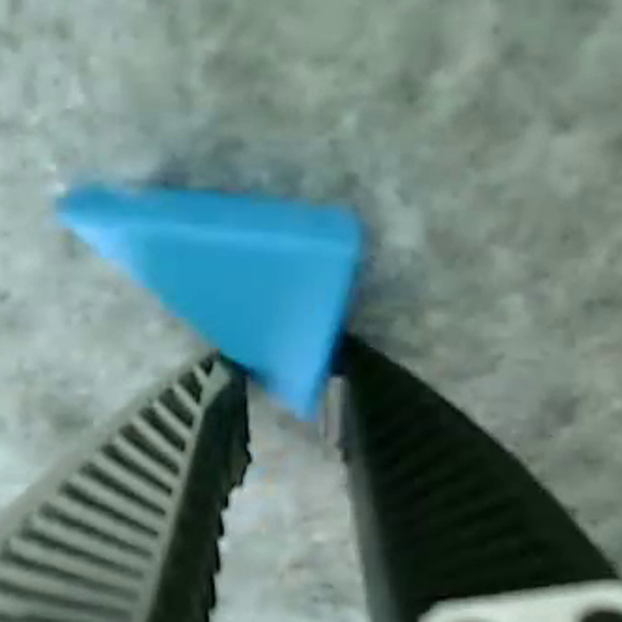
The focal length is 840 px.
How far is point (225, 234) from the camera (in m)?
0.096
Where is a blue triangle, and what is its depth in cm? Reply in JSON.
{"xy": [225, 275], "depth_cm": 10.0}
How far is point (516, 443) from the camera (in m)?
0.129
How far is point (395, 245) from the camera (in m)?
0.105
